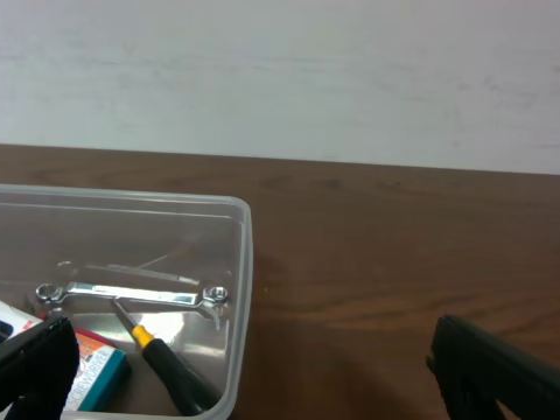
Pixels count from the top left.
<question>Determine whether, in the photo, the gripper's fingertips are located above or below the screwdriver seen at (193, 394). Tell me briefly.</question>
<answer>The gripper's fingertips appear above the screwdriver seen at (193, 394) in the photo.</answer>
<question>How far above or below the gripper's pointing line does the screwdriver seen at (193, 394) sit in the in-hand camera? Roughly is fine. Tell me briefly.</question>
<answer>Around 138 mm down, I think.</answer>
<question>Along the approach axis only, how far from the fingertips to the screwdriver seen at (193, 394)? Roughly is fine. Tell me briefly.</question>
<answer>99 mm more.</answer>
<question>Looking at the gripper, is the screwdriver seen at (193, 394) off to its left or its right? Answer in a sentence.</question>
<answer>The answer is left.</answer>
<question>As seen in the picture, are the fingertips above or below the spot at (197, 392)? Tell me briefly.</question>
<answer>In the picture, the fingertips are above the spot at (197, 392).</answer>
